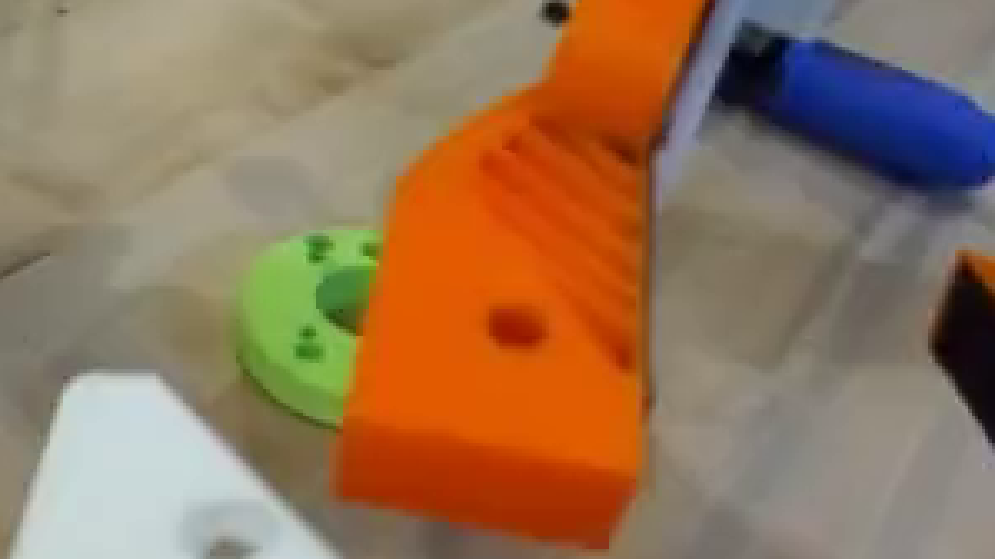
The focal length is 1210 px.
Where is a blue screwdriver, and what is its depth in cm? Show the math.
Pixel: (856, 104)
Endpoints: (870, 167), (906, 74)
Span in the image = √((906 − 870)² + (167 − 74)²) = 100 px
True span ≈ 4.5 cm
Depth = focal length × true span ÷ span in the image = 1210 × 4.5 ÷ 100 = 54.5 cm
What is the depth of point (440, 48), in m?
0.613
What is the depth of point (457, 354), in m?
0.144
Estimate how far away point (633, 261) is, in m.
0.159
